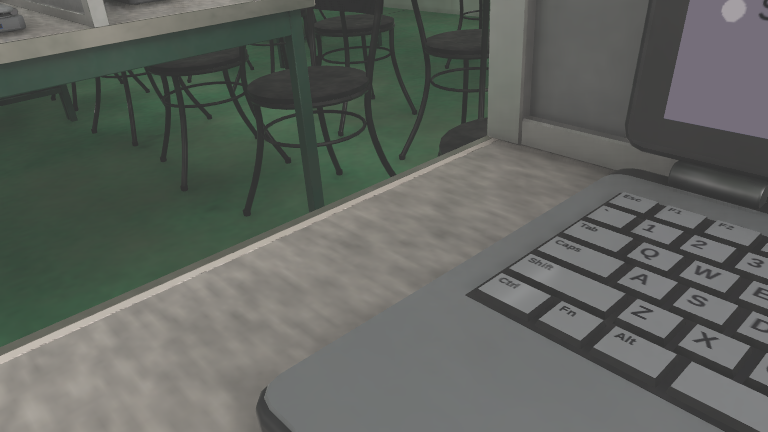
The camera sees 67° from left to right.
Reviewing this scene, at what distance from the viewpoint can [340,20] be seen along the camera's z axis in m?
2.764

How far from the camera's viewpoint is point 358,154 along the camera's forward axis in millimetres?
2456

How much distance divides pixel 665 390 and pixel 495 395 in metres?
0.048

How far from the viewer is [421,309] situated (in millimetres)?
206

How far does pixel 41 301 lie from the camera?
5.339ft

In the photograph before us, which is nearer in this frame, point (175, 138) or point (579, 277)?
point (579, 277)

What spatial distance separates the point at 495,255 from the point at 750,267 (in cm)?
9.2

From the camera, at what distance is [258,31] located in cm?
123.6

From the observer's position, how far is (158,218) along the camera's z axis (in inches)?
80.30

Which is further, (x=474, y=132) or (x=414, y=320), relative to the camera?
(x=474, y=132)

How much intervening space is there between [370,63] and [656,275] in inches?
64.79

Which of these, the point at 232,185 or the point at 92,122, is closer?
the point at 232,185

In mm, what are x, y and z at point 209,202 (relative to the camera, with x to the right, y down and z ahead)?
(-640, -49, 2129)

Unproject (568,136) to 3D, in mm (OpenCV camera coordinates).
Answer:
(120, -52, 379)

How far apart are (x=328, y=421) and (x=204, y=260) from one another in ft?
0.520

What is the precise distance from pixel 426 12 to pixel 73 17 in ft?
15.957

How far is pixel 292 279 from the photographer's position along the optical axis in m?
0.279

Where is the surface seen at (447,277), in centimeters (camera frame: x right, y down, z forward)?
(2.4, 2.4, 22.3)

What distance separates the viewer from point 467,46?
2.083 m

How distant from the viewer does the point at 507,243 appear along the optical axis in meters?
0.242

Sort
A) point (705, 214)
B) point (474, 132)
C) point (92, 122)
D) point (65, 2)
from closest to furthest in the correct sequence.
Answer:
point (705, 214)
point (65, 2)
point (474, 132)
point (92, 122)

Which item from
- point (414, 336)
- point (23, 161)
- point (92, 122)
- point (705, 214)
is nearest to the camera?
point (414, 336)

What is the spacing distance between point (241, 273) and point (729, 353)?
0.207 m
